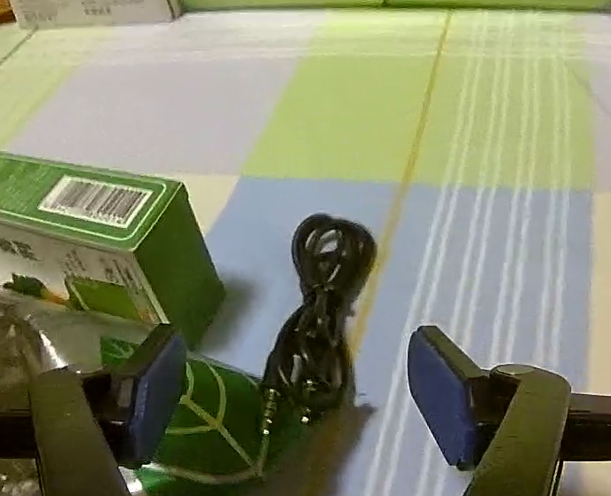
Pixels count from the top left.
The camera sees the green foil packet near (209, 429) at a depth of 17 centimetres.
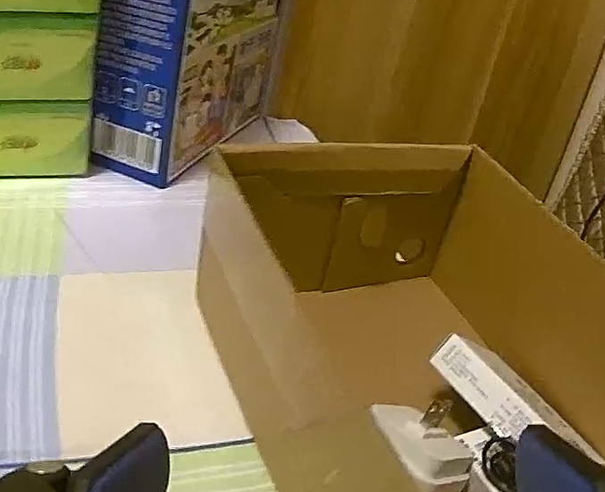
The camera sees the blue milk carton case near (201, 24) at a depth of 57 centimetres.
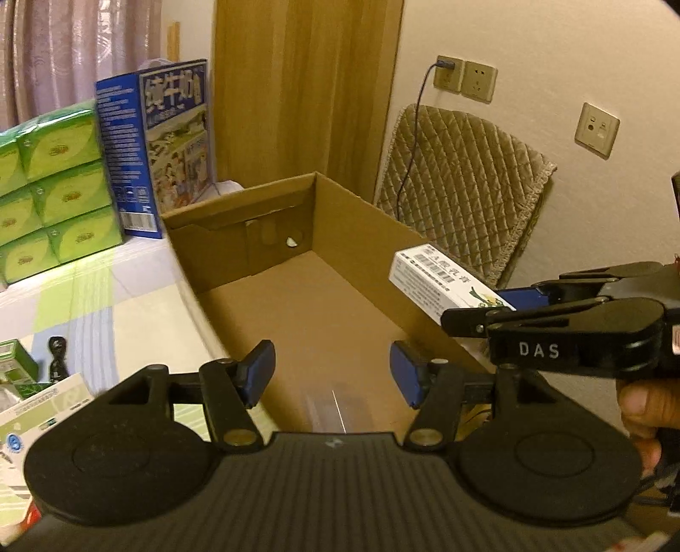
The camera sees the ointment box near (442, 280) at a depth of 22 centimetres.
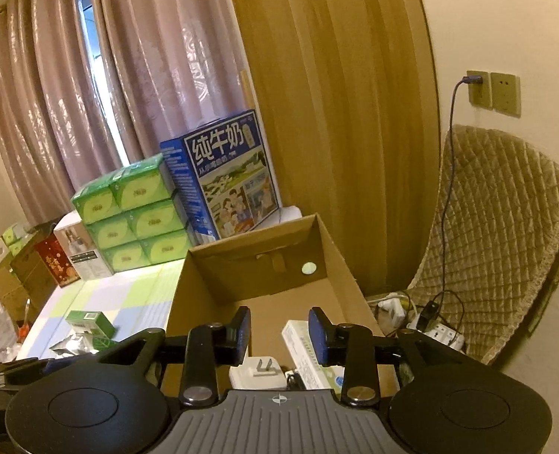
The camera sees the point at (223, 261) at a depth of 44 centimetres.
